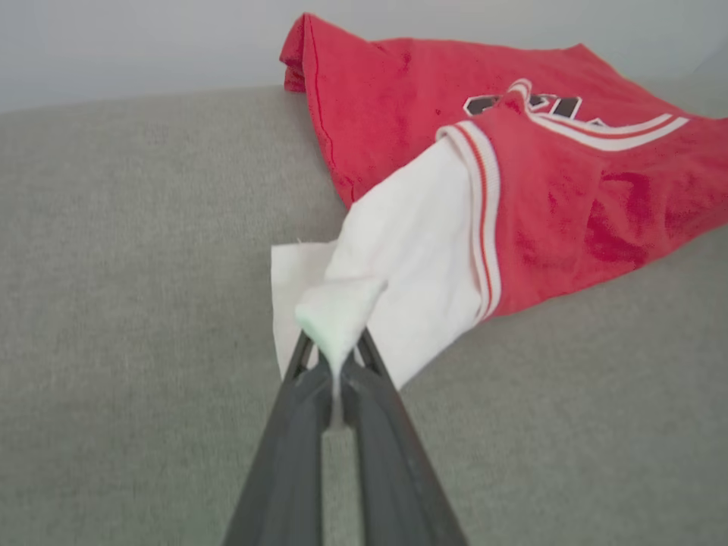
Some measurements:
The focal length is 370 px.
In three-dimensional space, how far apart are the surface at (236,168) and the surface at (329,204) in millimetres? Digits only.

72

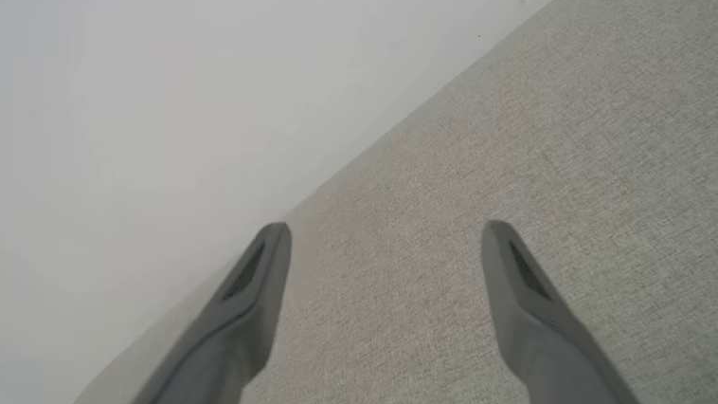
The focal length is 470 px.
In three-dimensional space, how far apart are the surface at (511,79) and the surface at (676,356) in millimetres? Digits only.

228

